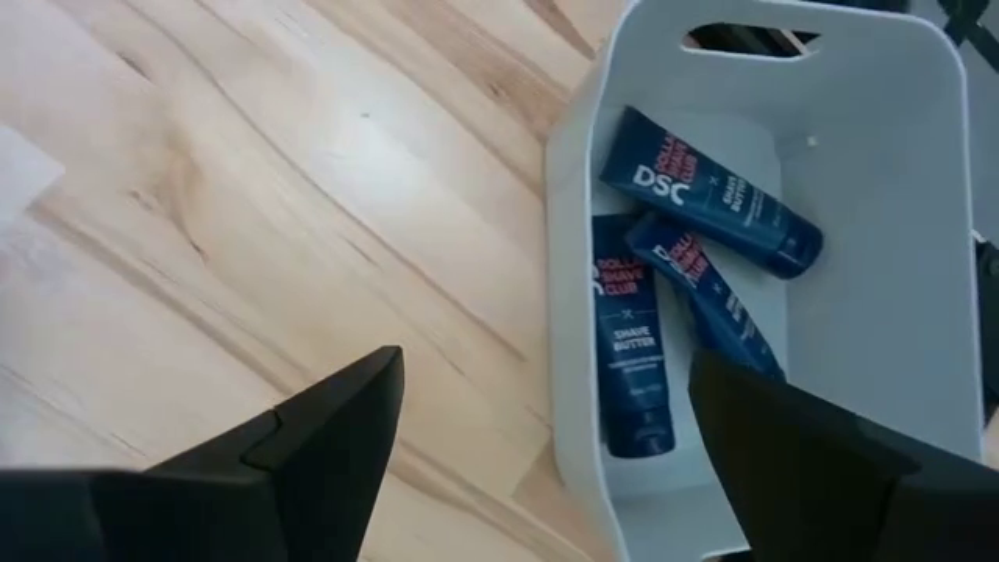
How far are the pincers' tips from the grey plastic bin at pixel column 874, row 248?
Distance is 17.8cm.
